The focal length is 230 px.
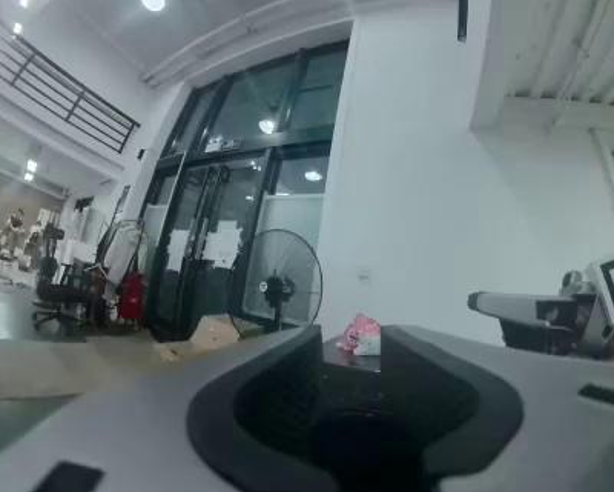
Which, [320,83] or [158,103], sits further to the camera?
[158,103]

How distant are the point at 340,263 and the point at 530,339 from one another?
1542mm

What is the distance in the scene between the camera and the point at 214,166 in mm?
3139

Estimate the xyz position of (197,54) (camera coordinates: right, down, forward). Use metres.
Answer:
(-2.399, -3.670, 3.658)

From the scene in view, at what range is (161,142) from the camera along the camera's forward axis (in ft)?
13.381

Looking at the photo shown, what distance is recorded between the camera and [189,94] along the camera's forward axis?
4329 mm

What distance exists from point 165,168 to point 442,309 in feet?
15.264

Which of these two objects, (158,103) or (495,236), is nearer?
(495,236)

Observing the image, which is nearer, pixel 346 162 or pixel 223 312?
pixel 346 162

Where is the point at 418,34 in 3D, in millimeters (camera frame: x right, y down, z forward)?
(1172, -2432, 1798)

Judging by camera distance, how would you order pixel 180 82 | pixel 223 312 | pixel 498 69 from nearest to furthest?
pixel 498 69
pixel 223 312
pixel 180 82

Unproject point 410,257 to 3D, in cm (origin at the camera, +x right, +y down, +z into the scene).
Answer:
(70.7, 9.2, 149.0)

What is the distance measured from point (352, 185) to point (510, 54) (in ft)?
4.695

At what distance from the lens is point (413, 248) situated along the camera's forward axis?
4.893ft

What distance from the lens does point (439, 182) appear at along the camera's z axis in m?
1.476

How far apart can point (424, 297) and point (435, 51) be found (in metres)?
2.473

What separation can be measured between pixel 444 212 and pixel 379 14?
299.5 centimetres

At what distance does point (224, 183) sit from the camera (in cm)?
302.7

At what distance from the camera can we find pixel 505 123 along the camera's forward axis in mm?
1265

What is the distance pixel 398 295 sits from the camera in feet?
4.876

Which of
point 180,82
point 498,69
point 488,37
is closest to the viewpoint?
point 488,37

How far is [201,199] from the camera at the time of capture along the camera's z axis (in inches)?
120.39

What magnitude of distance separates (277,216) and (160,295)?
2.176 m
